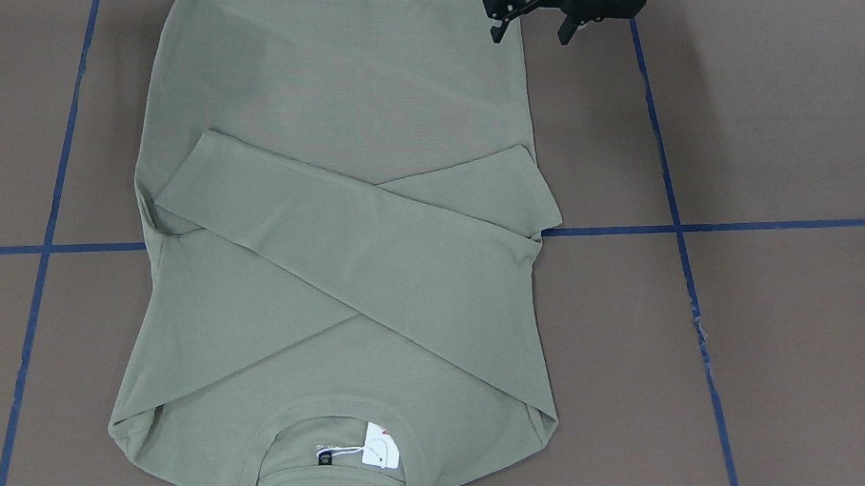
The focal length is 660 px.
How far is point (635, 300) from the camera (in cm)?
81.7
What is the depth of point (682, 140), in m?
0.919
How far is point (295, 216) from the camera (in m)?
0.830
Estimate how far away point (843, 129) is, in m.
0.935
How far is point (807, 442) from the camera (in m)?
0.753
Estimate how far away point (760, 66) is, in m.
0.969
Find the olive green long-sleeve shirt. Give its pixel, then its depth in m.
(345, 218), 0.839 m
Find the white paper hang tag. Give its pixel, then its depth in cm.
(380, 450), 72.7 cm
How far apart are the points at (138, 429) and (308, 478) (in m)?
0.191
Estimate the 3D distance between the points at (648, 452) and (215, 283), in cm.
54.0
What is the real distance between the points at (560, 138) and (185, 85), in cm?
52.5
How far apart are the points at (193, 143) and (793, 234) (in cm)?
79.9
